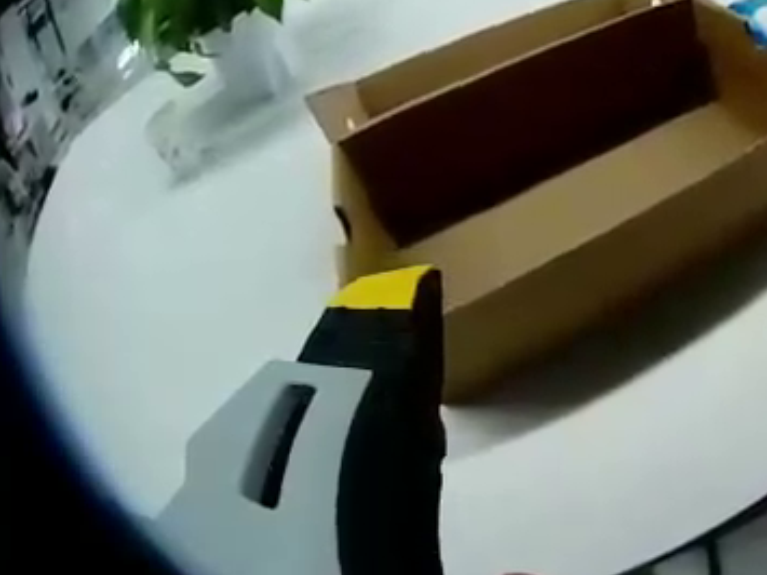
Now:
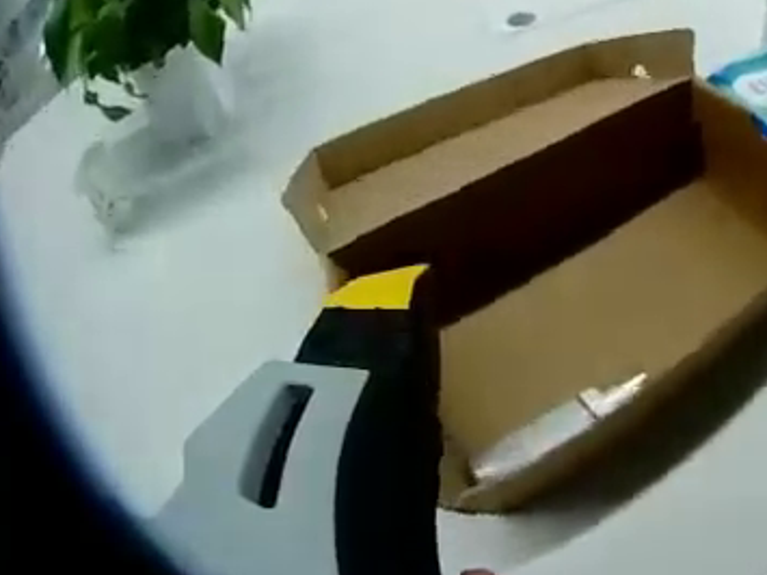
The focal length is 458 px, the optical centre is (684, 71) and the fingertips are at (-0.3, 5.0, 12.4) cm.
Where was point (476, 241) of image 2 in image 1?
[483, 144]
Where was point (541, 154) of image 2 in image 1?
[541, 58]
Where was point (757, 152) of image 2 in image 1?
[755, 65]
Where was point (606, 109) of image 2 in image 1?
[607, 23]
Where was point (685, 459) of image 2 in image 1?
[669, 359]
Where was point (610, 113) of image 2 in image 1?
[609, 24]
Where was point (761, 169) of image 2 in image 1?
[761, 80]
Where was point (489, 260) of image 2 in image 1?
[494, 168]
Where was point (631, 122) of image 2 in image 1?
[634, 36]
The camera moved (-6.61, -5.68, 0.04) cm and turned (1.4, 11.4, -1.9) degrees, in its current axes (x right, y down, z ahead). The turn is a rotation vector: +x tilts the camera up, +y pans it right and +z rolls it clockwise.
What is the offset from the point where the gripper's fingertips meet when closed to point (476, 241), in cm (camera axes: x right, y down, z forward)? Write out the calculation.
Match in image 1: (483, 144)
Lens distortion: large, but it mostly cancels out here
Corrected for the turn = (483, 144) rotated by (-1.4, -11.4, 1.9) degrees = (358, 156)
Shift in x = 358 − 476 = -118 px
Pixels from centre = 358 − 684 = -326 px
Depth = (focal length × move right − pixels from centre × move ahead) / shift = (458 × (-6.61) − (-326) × 0.04) / (-118) = (-3027.38 − (-13.04)) / (-118) = -3014.34 / (-118) = 25.5 cm
Right of the camera ≈ -13.2 cm
Down from the camera ≈ 10.8 cm
From the fingertips = (right, down, depth) − fingertips = (-13.2, 10.8, 25.5) − (-0.3, 5.0, 12.4) = (-12.9, 5.8, 13.1) cm
Would closing now pinch that exact spot? no
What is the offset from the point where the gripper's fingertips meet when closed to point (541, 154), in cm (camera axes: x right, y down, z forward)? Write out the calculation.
Match in image 1: (541, 58)
Lens distortion: small
Corrected for the turn = (541, 58) rotated by (-1.4, -11.4, 1.9) degrees = (433, 62)
Shift in x = 433 − 541 = -108 px
Pixels from centre = 433 − 684 = -251 px
Depth = (focal length × move right − pixels from centre × move ahead) / shift = (458 × (-6.61) − (-251) × 0.04) / (-108) = (-3027.38 − (-10.04)) / (-108) = -3017.34 / (-108) = 27.9 cm
Right of the camera ≈ -9.2 cm
Down from the camera ≈ 5.3 cm
From the fingertips = (right, down, depth) − fingertips = (-9.2, 5.3, 27.9) − (-0.3, 5.0, 12.4) = (-8.9, 0.3, 15.5) cm
Would closing now pinch that exact spot? no
